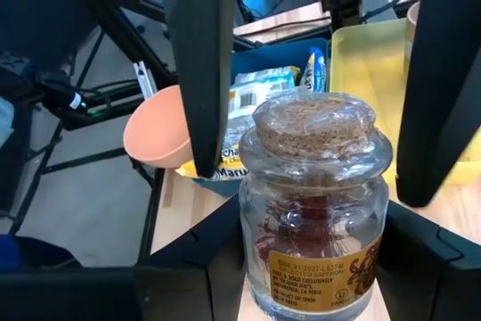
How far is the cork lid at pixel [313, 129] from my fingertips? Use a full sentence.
From the fingertips, the distance to the cork lid at pixel [313, 129] comes to 0.054 meters.
